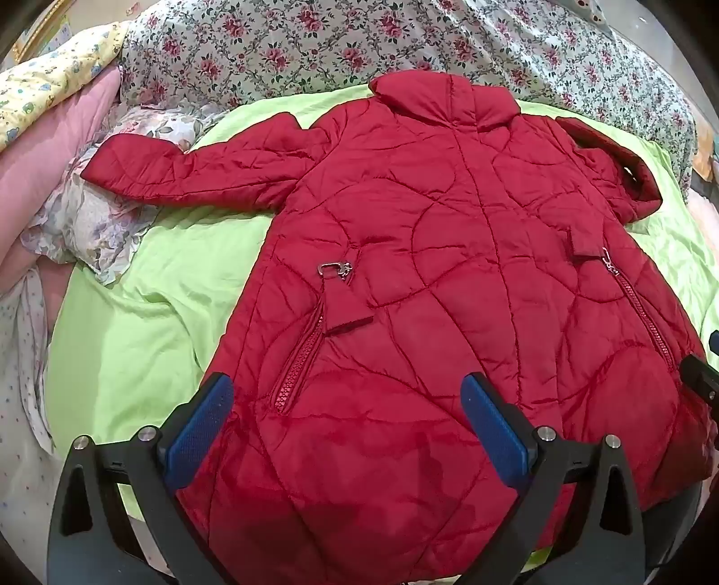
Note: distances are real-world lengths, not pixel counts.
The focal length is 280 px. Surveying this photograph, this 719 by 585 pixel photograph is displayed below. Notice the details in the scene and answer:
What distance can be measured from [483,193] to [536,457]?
11.58 inches

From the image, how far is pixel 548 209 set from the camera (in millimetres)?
256

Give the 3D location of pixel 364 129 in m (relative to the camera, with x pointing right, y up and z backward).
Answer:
(0.025, 0.228, -0.335)

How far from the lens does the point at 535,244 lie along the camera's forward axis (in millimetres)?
237

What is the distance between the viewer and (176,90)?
0.395m

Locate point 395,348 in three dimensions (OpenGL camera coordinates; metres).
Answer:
(0.036, -0.039, -0.201)

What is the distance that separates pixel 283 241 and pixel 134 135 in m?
0.390

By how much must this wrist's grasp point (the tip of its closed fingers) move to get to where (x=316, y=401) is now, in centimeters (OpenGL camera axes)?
(-2.0, -3.3, -3.9)

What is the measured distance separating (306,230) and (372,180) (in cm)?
9.6

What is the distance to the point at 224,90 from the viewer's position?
41.7 cm

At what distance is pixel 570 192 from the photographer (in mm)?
256

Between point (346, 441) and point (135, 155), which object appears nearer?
point (346, 441)

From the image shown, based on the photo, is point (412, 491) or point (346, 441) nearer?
point (412, 491)

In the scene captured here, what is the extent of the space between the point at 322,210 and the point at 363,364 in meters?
0.170

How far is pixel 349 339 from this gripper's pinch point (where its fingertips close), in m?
0.076

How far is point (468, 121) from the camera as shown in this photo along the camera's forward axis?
33.9cm

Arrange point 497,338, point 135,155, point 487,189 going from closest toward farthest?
point 497,338 → point 487,189 → point 135,155

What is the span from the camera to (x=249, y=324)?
203 mm

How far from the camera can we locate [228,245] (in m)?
0.314

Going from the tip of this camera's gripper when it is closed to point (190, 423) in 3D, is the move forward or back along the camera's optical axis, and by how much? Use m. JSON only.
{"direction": "back", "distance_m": 0.059}

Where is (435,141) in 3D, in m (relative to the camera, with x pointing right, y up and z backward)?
(0.123, 0.212, -0.328)

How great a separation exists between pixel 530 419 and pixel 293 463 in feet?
0.574

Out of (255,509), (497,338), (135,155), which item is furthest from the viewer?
(135,155)

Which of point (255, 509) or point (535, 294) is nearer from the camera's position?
point (255, 509)

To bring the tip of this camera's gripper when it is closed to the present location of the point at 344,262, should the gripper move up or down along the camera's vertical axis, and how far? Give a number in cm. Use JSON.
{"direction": "up", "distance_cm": 6.5}

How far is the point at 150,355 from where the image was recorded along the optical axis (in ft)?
0.832

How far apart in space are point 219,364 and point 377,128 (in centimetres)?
35.0
